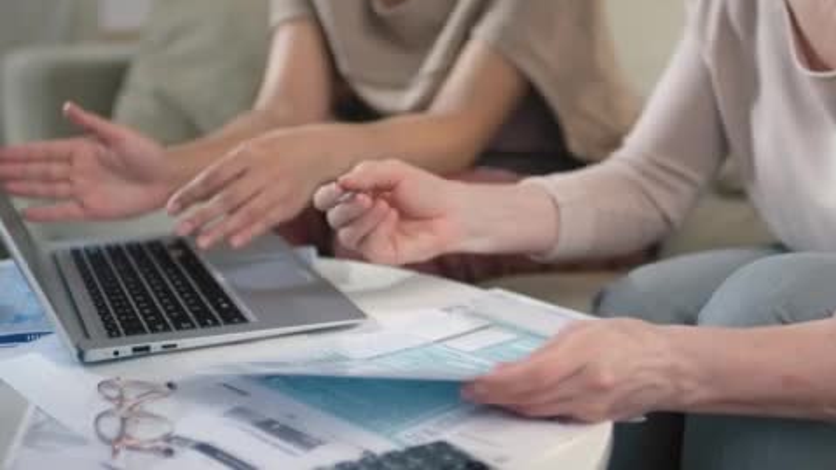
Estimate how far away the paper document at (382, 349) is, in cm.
99.7
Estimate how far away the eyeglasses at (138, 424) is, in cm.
86.5
